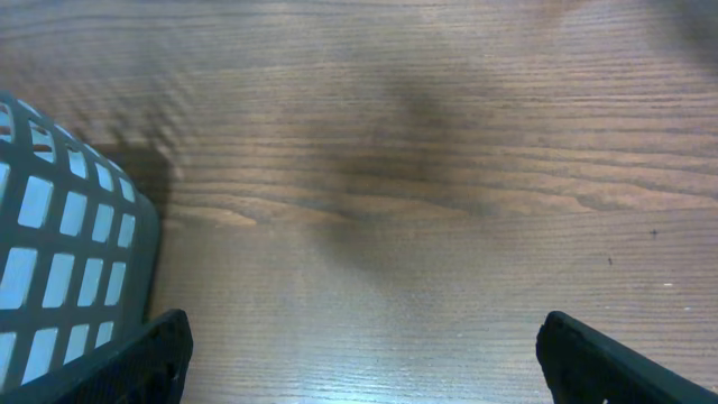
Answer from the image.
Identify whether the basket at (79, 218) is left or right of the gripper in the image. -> left
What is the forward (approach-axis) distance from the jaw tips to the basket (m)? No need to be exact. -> 0.10
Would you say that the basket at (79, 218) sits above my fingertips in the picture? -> yes
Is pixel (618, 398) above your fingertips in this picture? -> no
